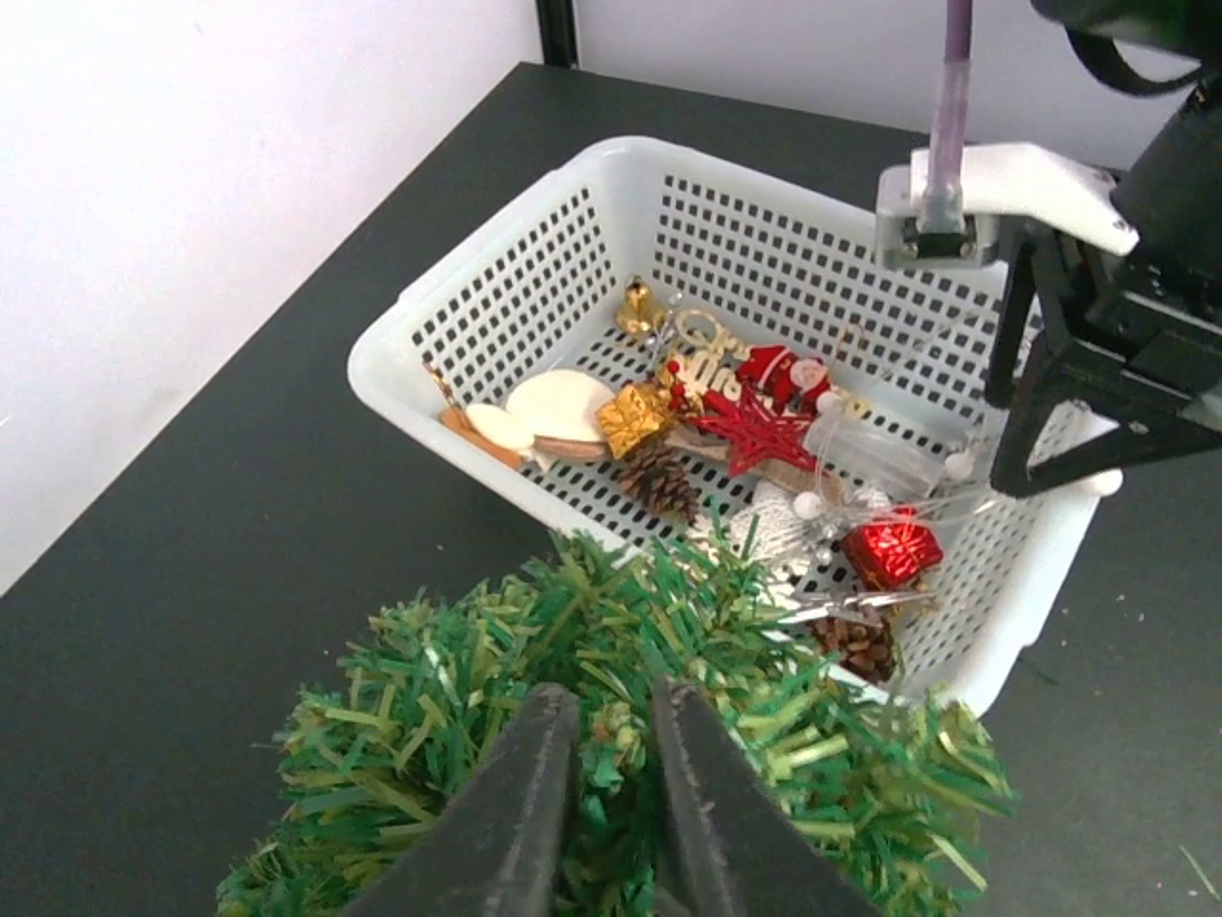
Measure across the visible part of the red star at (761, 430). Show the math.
Actual span ≈ 6.1 cm
Opposite edges: (709, 433), (807, 428)
Apparent span = √((807 − 709)² + (433 − 428)²) = 98 px
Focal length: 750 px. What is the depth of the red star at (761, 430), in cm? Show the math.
Depth = focal length × actual span ÷ apparent span = 750 × 6.1 ÷ 98 = 46.7 cm
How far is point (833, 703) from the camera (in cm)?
13.6
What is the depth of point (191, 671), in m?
0.413
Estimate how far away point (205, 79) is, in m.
0.459
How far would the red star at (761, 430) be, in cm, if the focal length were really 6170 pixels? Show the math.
Depth = focal length × actual span ÷ apparent span = 6170 × 6.1 ÷ 98 = 384.1 cm
